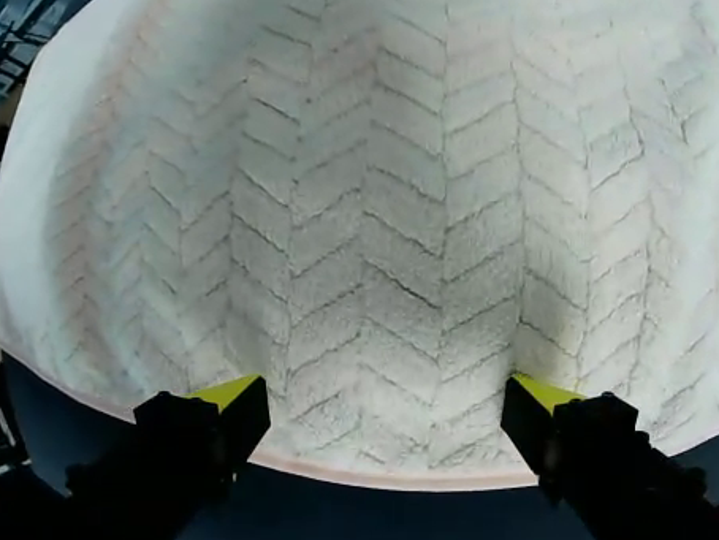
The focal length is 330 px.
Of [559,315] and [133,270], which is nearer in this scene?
[559,315]

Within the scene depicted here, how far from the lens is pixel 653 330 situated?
0.088 metres

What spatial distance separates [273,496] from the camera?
121 mm

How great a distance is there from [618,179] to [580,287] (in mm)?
45

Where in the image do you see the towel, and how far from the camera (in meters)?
(398,178), 0.111 meters

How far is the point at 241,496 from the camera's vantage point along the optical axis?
12.5 centimetres

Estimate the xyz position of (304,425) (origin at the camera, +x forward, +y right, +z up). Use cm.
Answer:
(11.6, -2.2, -5.9)

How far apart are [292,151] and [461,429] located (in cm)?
11.9

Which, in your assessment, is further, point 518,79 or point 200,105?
point 200,105

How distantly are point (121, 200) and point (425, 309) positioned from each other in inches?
6.42

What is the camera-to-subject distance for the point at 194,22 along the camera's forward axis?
0.459 ft

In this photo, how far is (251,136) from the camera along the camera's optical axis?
0.124 metres

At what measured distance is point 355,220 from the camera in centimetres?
11.3

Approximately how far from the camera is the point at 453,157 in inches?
4.20

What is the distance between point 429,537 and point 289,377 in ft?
0.303

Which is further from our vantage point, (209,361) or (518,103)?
(209,361)

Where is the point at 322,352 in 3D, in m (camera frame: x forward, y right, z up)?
(0.114, -0.013, -0.029)

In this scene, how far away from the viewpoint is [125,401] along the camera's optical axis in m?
0.141
